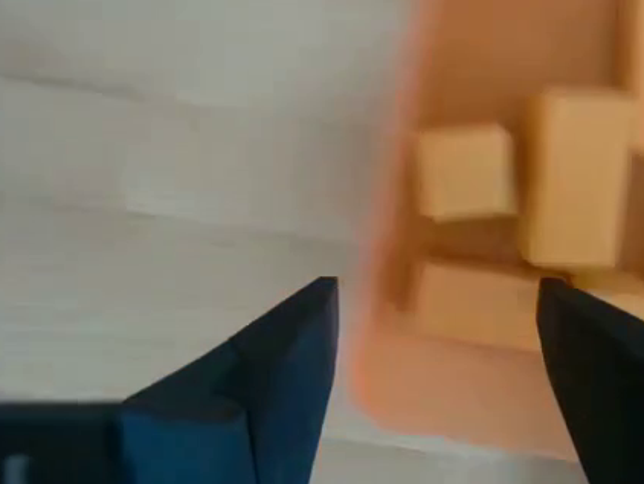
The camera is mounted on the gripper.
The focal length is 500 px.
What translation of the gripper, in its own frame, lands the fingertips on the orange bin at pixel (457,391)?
Right 1.9 centimeters, down 10.0 centimeters and forward 9.5 centimeters
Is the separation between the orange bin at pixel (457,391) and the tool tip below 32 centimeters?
Yes
